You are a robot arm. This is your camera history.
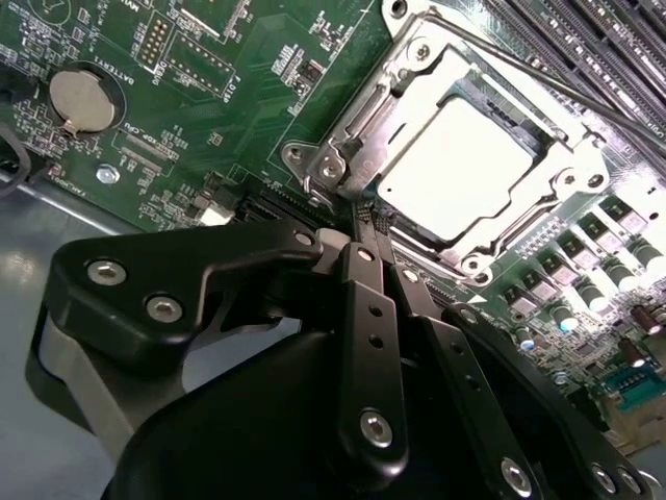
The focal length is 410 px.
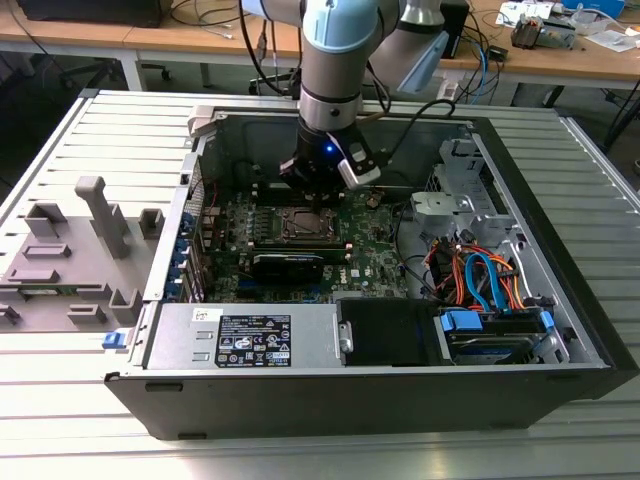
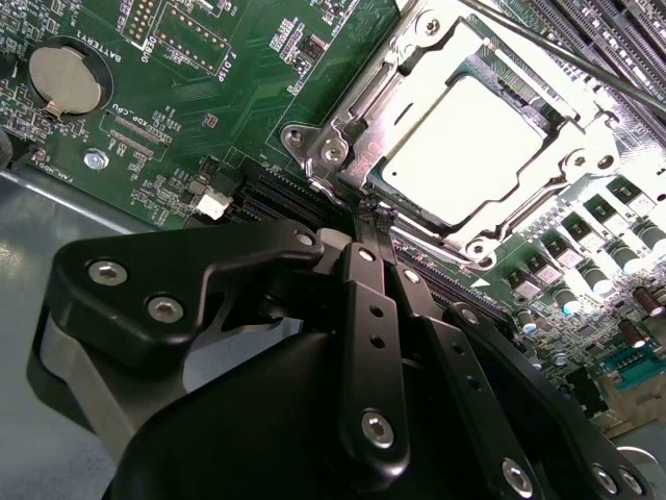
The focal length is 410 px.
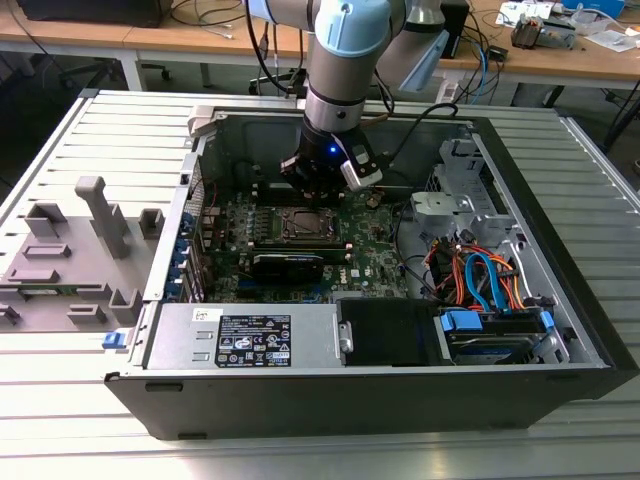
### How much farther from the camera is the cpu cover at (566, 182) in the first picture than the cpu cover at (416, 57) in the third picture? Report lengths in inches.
1.0 inches.

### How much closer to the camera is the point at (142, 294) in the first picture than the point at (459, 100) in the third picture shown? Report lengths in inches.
2.0 inches.

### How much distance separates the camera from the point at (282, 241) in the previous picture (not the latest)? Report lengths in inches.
4.3 inches.

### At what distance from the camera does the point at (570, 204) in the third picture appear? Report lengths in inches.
6.1 inches.

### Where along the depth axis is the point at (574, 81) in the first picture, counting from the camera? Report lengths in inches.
5.0 inches.

